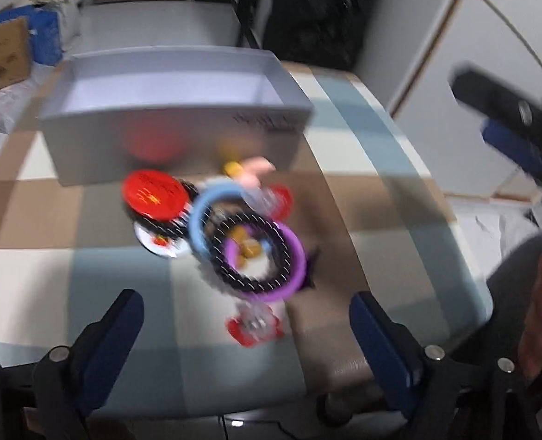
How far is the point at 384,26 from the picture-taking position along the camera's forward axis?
435 mm

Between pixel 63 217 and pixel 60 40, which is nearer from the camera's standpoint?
pixel 63 217

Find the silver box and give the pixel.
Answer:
(172, 99)

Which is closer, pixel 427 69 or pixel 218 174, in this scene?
pixel 218 174

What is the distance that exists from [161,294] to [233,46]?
5.051ft

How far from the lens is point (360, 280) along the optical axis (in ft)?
0.613

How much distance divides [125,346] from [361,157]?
0.257 meters

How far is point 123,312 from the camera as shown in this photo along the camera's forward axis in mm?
86

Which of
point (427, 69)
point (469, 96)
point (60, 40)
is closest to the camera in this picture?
point (469, 96)

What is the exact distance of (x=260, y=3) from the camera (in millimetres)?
1116

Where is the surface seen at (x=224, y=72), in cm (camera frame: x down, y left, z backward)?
(-13.5, 4.0, -23.5)

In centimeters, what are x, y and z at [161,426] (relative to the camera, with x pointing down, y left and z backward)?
(36.4, 18.1, -37.6)

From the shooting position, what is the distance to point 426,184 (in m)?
0.277

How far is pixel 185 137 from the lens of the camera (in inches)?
6.72

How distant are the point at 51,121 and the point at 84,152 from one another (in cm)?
3.3

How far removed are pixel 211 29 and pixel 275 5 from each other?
3.868 ft

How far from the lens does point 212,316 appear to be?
148mm

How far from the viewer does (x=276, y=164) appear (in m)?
0.218
